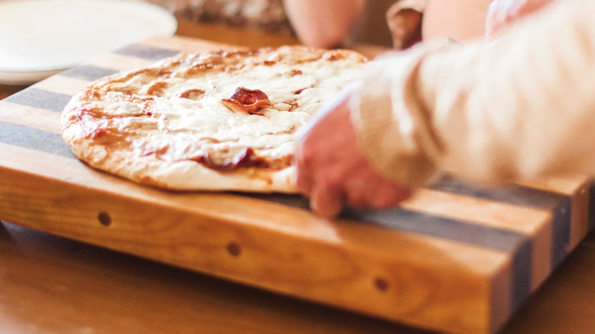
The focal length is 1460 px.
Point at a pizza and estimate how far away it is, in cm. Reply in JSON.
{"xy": [207, 116], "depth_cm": 134.3}
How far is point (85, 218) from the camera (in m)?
1.255
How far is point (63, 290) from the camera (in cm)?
123.2
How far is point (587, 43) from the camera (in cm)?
94.7
